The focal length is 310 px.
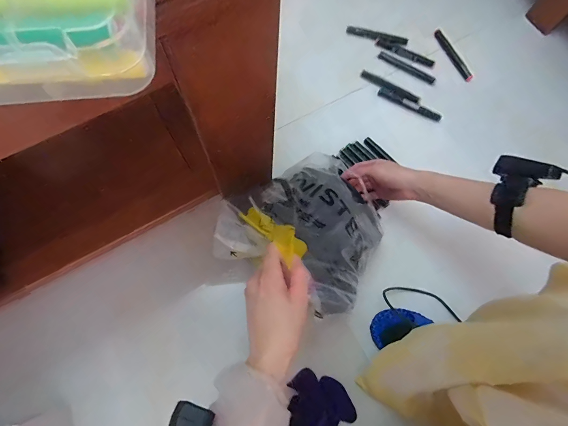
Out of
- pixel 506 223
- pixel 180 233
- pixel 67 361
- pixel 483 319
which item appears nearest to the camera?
pixel 483 319

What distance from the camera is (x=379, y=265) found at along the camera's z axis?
24.73 inches

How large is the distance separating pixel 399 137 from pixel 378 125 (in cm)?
5.6

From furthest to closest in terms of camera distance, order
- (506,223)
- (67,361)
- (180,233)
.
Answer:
1. (180,233)
2. (67,361)
3. (506,223)

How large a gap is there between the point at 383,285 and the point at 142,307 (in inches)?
19.74

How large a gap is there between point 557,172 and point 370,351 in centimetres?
39.7

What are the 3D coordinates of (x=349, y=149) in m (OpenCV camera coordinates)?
(0.142, -0.139, 0.685)

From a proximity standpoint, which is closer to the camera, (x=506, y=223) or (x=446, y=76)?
(x=506, y=223)

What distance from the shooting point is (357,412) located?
1.748 feet

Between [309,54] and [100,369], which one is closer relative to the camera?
[100,369]

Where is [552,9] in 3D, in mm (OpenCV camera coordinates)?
(647, -491, 794)

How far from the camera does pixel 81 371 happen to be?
0.547m

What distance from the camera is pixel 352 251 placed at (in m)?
0.462

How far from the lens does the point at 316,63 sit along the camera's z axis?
740 mm

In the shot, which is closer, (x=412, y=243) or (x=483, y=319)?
(x=483, y=319)

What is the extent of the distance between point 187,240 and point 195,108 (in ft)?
1.563

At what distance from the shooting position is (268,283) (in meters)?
0.322

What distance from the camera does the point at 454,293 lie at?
623 millimetres

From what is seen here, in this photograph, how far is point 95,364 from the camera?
56.1 centimetres

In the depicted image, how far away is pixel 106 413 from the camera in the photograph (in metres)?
0.528

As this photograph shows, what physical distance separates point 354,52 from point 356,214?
0.466 meters

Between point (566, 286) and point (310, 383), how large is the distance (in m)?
0.431

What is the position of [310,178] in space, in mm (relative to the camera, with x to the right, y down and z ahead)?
(42, -55, 500)
